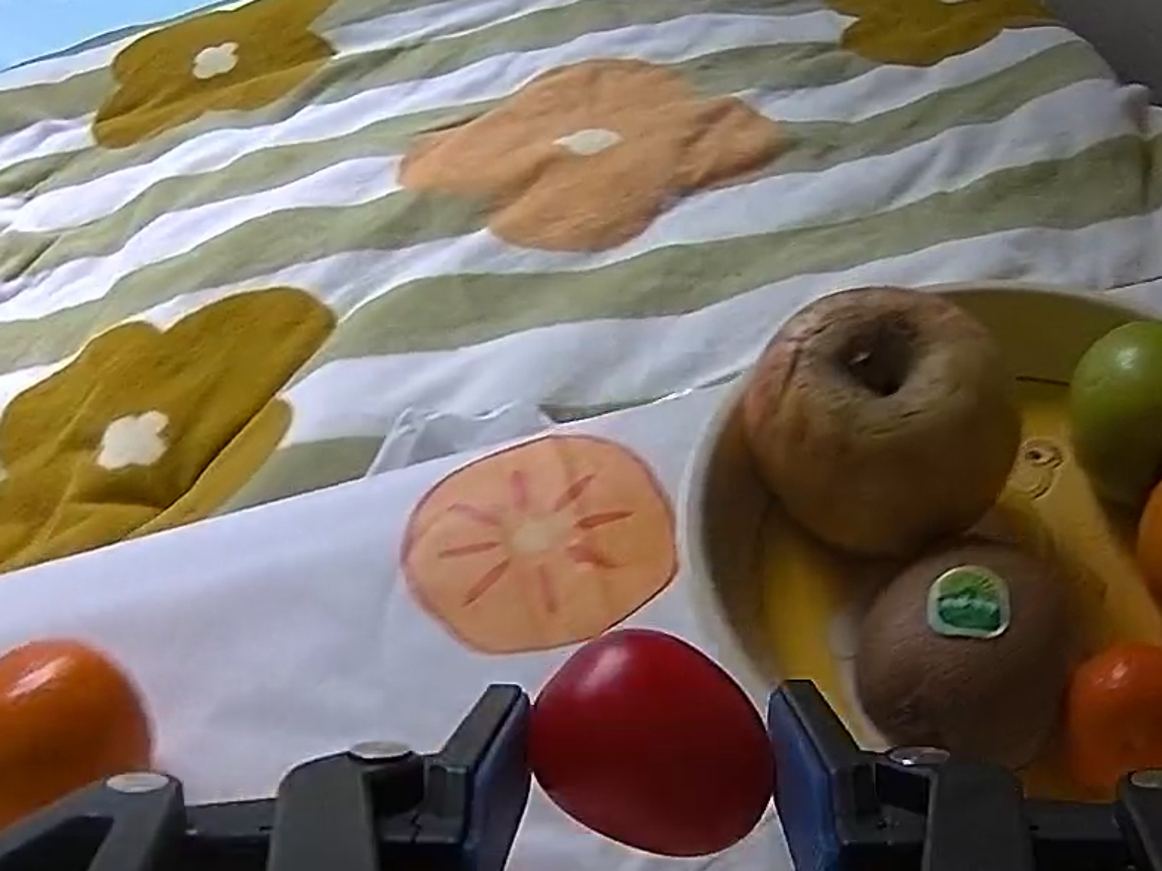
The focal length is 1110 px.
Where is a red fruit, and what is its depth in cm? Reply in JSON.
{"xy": [653, 744], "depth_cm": 13.8}
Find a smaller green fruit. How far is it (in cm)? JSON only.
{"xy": [1150, 392], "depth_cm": 29.1}
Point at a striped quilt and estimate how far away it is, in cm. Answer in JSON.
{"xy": [376, 177], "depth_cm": 84.8}
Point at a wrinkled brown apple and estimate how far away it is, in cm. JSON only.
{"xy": [880, 422], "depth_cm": 27.1}
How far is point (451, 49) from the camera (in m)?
0.999
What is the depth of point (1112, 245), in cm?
71.7
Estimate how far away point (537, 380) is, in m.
0.663
